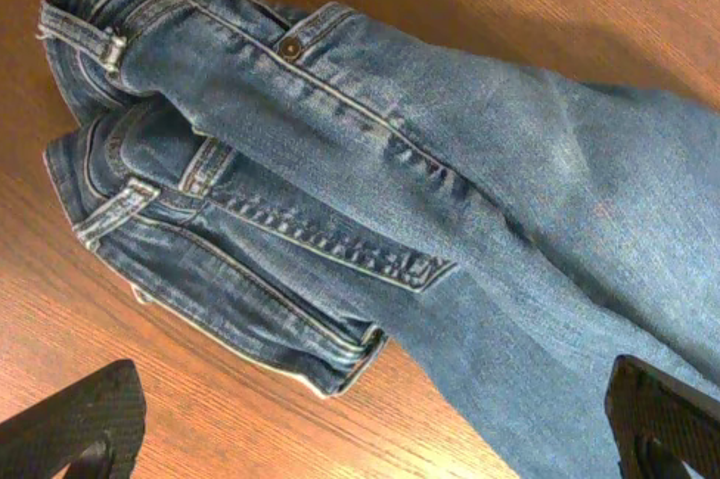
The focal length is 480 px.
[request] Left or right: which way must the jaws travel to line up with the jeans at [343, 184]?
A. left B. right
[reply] A
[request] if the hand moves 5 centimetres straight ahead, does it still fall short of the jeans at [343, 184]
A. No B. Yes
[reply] B
